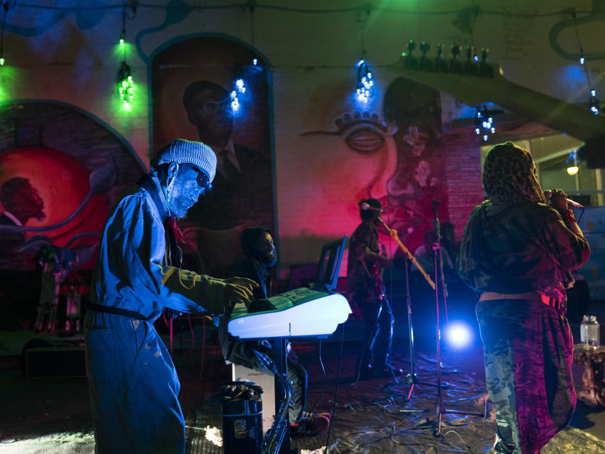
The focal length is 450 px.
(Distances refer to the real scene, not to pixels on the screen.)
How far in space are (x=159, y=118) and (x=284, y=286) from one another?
15.9ft

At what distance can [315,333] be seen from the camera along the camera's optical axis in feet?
7.03

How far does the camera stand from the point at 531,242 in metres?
2.59

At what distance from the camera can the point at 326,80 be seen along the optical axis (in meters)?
10.9

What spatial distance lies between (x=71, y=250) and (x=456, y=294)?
27.4 ft

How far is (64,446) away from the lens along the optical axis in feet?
12.7

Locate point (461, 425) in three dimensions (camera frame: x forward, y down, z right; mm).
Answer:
(4070, 1777, 1423)

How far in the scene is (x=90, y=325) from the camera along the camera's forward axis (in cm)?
191

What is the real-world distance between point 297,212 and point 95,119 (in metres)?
5.13

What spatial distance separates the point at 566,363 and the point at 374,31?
10138 millimetres

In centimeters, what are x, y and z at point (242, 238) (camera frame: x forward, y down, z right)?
(393, 10, -52)

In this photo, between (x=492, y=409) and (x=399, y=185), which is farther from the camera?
(x=399, y=185)

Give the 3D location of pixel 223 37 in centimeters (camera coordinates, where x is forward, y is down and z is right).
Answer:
(1072, -452, -188)

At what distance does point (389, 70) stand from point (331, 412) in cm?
882

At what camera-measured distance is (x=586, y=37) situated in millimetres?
11579

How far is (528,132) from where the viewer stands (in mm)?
11181

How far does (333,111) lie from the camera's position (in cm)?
1082

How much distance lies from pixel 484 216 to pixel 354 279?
10.4 feet

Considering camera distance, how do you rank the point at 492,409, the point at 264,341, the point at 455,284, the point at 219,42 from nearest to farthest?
the point at 264,341 < the point at 492,409 < the point at 455,284 < the point at 219,42

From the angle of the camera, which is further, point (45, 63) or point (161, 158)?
point (45, 63)

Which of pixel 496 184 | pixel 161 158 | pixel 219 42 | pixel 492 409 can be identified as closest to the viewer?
pixel 161 158

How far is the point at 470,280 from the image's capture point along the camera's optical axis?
2868mm

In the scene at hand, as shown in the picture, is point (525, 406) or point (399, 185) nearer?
point (525, 406)
